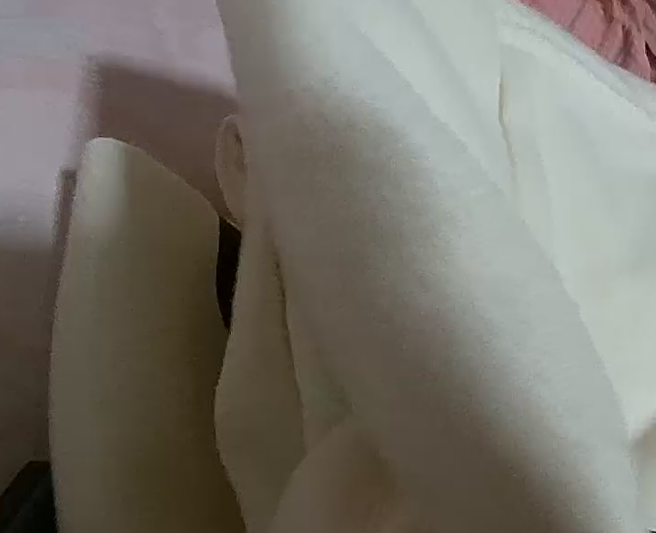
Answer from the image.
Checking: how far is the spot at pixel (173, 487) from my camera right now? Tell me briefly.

The spot at pixel (173, 487) has a depth from the camera of 3.8 inches.

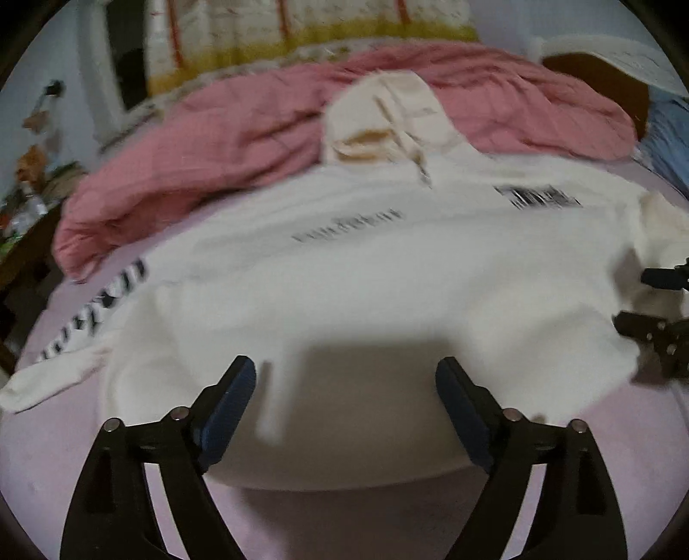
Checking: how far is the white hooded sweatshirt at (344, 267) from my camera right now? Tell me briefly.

The white hooded sweatshirt at (344, 267) has a depth from the camera of 7.8 inches.

